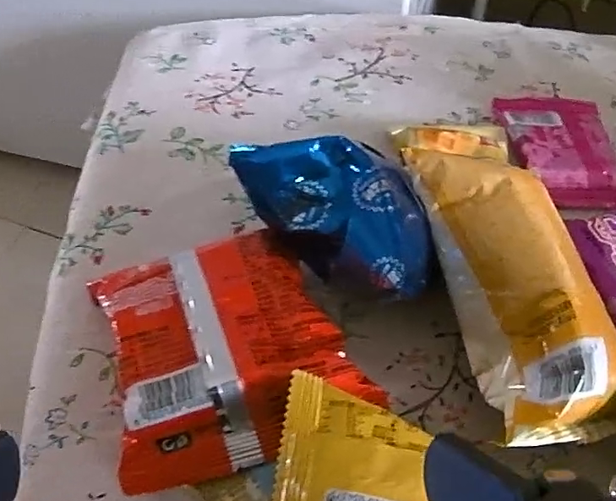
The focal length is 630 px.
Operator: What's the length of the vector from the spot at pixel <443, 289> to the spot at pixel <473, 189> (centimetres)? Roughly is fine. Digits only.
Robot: 6
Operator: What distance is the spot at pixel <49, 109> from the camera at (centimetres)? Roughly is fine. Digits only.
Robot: 60
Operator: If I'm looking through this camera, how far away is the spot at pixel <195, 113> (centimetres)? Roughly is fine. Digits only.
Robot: 34
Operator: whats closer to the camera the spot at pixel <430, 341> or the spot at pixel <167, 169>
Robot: spot at pixel <430, 341>
